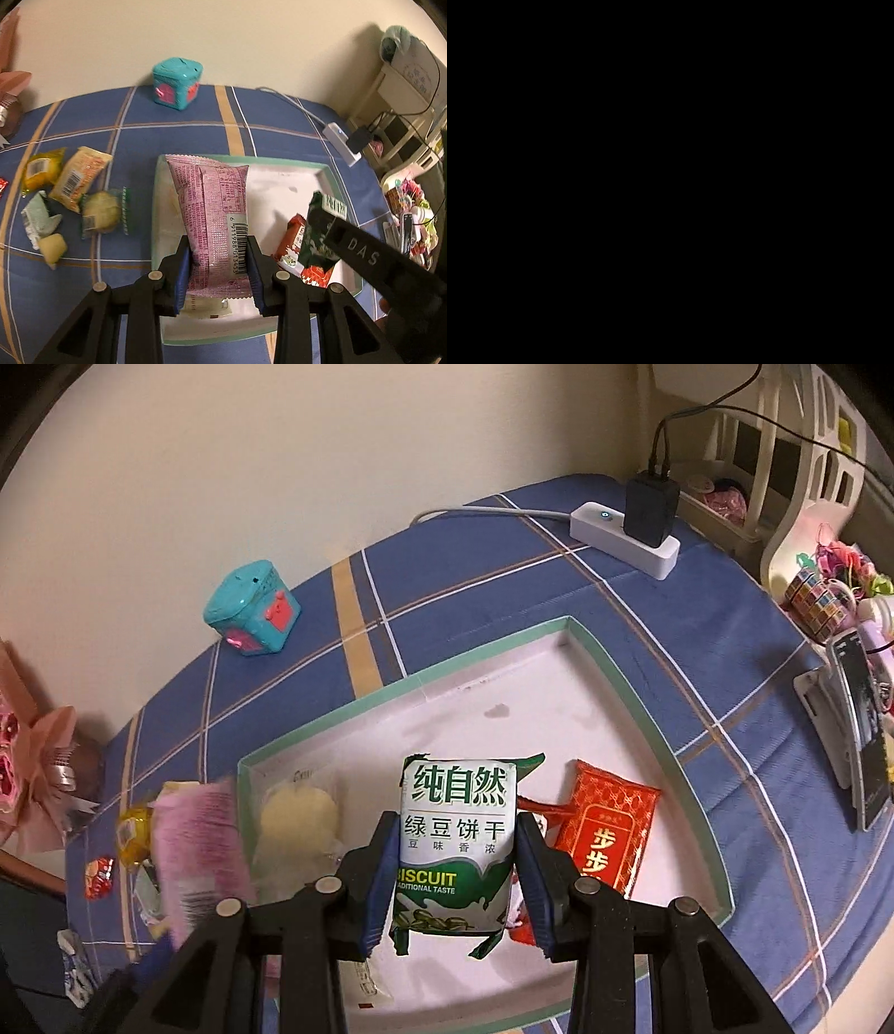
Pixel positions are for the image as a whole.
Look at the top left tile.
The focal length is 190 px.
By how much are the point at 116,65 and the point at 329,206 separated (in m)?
0.475

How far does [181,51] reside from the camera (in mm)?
329

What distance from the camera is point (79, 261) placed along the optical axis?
0.165m

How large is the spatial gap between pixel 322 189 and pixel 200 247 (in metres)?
0.288

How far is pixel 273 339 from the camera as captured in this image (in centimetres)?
16.5

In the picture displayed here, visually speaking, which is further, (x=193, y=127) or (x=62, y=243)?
(x=193, y=127)

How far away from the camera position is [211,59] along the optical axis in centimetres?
36.2

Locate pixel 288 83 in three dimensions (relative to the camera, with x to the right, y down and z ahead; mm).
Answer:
(183, -276, 445)

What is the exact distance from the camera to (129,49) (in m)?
0.290

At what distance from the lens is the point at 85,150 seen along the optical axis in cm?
21.2

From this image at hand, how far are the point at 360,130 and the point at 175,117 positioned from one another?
15.64 inches

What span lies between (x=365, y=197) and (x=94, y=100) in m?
0.661

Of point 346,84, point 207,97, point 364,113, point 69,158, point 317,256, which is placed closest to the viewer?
point 317,256

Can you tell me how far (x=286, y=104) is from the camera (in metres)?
0.438

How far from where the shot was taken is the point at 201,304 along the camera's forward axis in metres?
0.161

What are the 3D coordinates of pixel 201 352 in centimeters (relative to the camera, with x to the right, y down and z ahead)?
(-2.3, 19.3, 14.4)

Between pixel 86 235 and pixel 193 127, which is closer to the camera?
pixel 86 235

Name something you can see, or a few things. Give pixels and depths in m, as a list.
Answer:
- teal toy box (176, 83): 0.284 m
- pink snack packet (213, 209): 0.107 m
